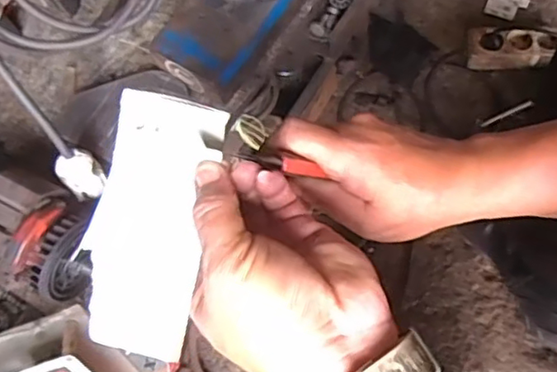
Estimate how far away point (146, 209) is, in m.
0.317
